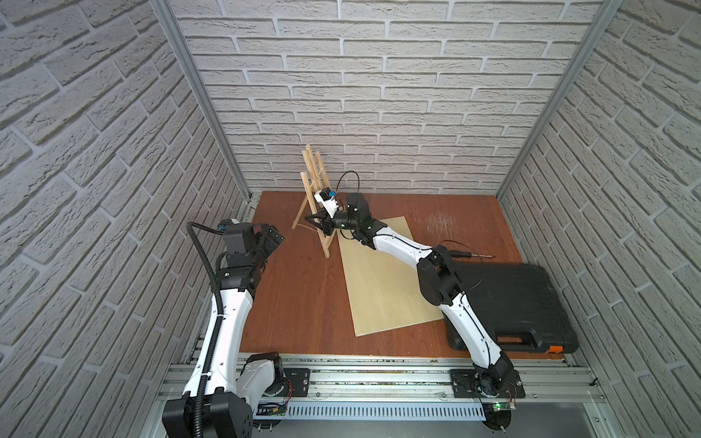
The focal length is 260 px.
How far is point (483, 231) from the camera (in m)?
1.109
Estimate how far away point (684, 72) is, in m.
0.543
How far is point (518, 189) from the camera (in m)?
1.134
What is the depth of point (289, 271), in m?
0.985
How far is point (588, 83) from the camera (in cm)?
78.7
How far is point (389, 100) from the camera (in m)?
0.928
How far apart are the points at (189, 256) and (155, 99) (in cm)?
46.3
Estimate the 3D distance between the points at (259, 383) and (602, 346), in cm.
91.0
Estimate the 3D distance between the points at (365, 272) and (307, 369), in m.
0.361
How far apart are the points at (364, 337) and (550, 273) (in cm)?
68.5
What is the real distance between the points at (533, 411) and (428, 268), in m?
0.523
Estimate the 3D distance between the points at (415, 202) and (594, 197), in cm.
61.9
